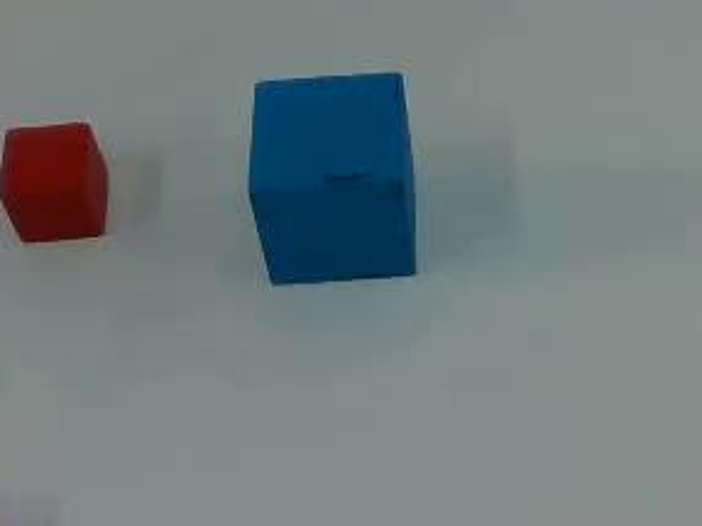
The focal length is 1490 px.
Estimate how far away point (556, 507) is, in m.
0.440
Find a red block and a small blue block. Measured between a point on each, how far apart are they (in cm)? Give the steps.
Red block: pixel (55, 170), depth ≈ 50.4 cm
Small blue block: pixel (333, 145), depth ≈ 47.3 cm
Gap across the image ≈ 9.6 cm
Depth gap = 50.4 - 47.3 = 3.1 cm
Straight-line distance = √(gap across the image² + depth gap²) = √(9.6² + 3.1²) = 10.1 cm
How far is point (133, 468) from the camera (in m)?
0.459
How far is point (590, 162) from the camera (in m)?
0.530
